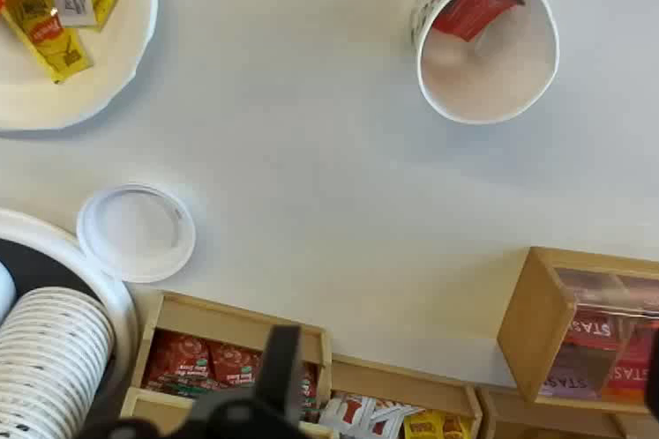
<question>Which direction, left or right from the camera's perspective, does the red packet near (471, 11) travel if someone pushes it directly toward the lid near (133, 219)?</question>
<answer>Left.</answer>
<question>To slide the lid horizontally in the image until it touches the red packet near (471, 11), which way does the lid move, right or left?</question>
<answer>Right.</answer>
